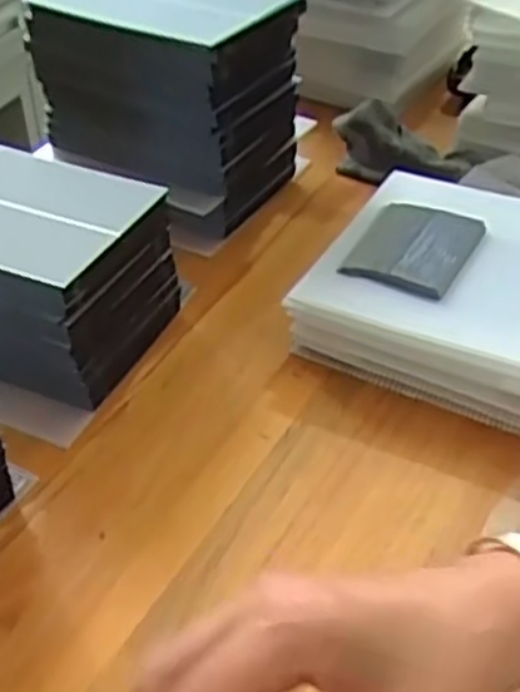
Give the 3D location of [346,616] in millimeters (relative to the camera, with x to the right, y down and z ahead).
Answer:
(26, 80, 250)

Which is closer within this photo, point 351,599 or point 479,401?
point 351,599

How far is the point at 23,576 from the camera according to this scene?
1.316 feet

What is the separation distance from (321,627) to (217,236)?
397 mm

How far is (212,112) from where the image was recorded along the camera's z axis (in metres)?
0.55

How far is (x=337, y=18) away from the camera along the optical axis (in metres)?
0.70

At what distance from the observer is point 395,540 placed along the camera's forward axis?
1.368 feet

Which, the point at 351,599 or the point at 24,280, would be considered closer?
the point at 351,599

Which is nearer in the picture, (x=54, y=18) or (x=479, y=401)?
(x=479, y=401)

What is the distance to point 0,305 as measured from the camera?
0.46 metres

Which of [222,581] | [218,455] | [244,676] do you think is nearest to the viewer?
[244,676]

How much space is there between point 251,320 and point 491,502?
7.53 inches

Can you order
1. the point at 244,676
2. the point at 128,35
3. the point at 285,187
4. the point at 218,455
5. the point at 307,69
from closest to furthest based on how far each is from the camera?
the point at 244,676 < the point at 218,455 < the point at 128,35 < the point at 285,187 < the point at 307,69

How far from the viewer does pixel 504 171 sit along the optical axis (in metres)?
0.65

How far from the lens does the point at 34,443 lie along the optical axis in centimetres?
46.4

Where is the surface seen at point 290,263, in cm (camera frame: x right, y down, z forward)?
(2.1, -5.7, 59.3)

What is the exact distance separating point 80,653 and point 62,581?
4.0 cm

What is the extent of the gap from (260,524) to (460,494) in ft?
0.34

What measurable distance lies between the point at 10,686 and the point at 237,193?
36.2 cm

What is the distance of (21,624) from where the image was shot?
1.252 ft

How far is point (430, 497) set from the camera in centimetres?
43.7

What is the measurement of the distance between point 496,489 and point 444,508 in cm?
3.2

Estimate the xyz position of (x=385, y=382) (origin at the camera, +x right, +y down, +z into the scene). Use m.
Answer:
(0.073, 0.022, 0.498)
